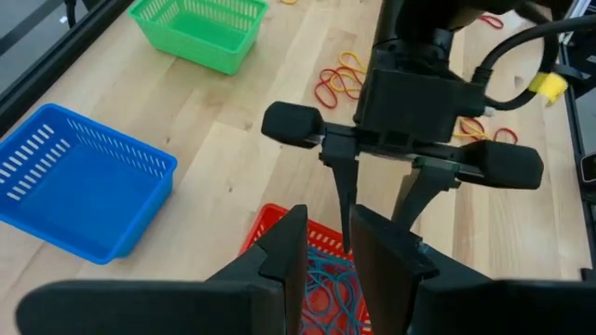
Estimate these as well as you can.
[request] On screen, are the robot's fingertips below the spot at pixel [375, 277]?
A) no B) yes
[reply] A) no
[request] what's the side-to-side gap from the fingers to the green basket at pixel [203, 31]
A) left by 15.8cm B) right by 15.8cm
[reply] A) left by 15.8cm
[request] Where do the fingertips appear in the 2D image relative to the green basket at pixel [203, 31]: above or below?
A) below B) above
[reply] A) below
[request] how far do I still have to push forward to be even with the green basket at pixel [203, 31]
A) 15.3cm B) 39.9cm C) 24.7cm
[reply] B) 39.9cm
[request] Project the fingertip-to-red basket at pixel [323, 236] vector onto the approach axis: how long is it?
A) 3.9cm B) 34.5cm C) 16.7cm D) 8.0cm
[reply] C) 16.7cm
